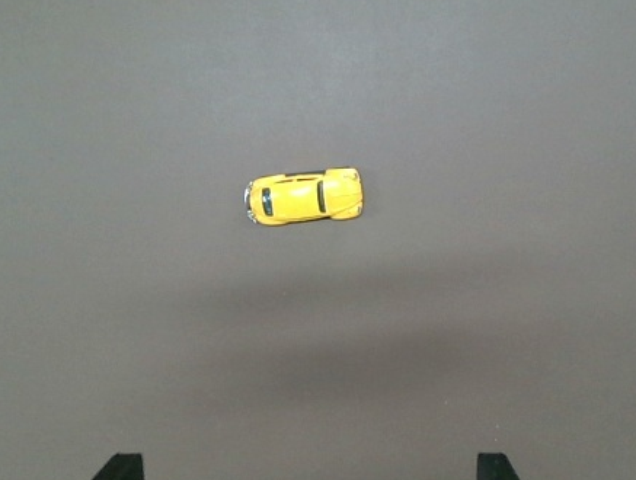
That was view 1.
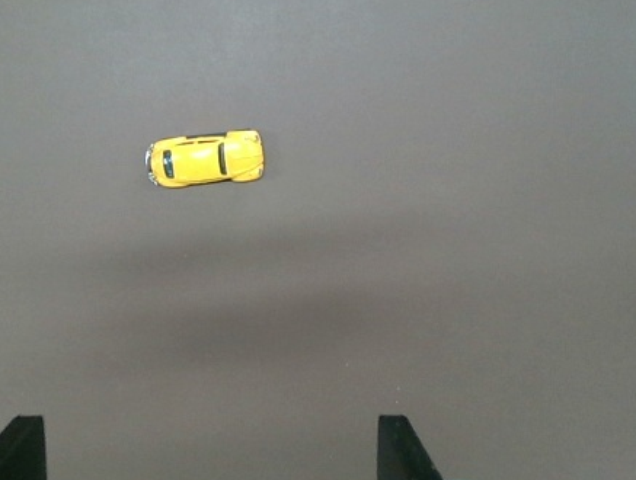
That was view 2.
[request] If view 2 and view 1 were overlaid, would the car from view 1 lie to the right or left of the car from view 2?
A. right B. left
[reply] A
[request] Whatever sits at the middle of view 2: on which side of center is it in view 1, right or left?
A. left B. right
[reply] B
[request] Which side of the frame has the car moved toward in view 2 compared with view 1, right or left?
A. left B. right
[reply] A
